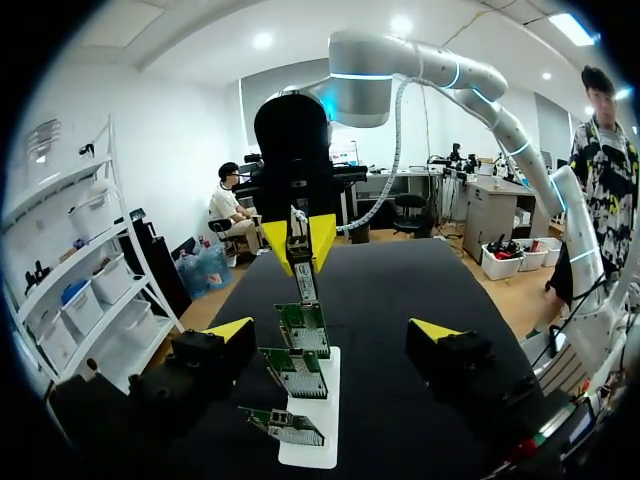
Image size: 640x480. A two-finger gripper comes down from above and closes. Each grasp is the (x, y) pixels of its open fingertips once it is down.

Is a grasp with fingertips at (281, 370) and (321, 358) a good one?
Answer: No

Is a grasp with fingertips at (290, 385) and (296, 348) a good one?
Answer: Yes

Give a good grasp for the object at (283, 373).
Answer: [[258, 365], [327, 361]]

